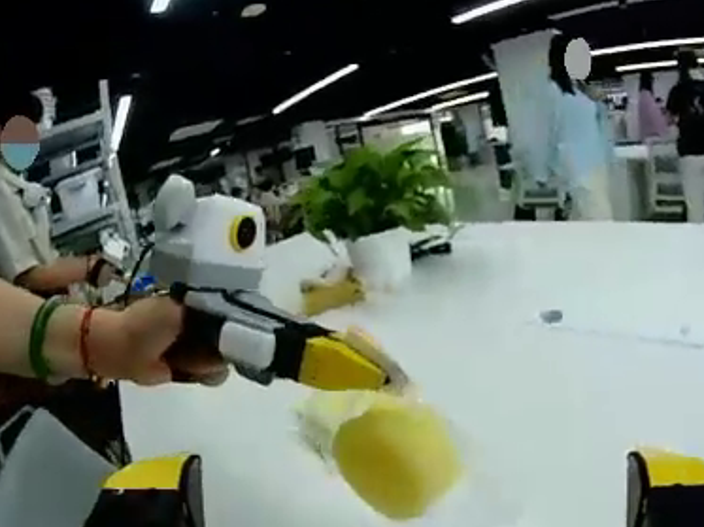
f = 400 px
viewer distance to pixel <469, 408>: 41.4 centimetres
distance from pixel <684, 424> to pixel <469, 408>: 24.0 centimetres
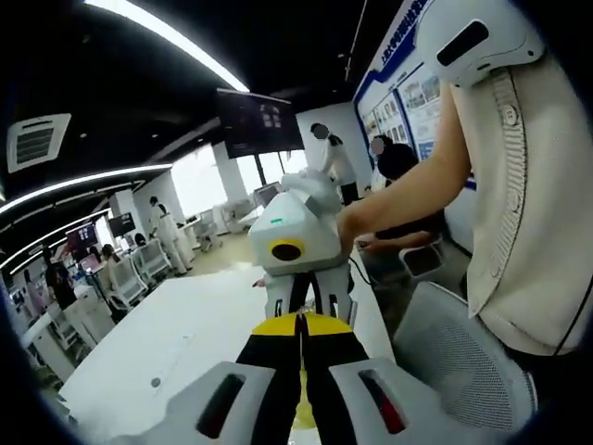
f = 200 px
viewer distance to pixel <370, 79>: 243.4 centimetres
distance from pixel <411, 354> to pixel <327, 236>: 31.4 centimetres
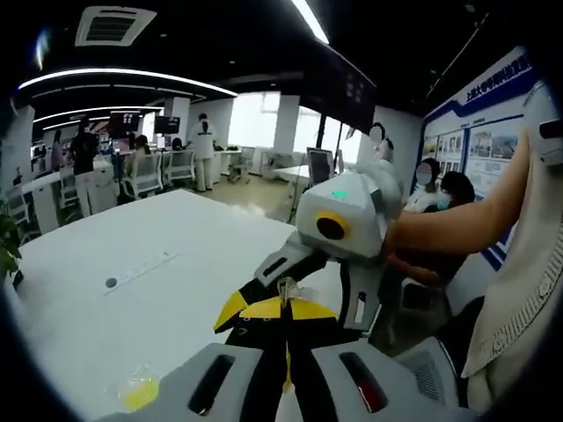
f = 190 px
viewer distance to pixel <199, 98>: 520.8 centimetres
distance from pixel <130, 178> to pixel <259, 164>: 345.9 centimetres
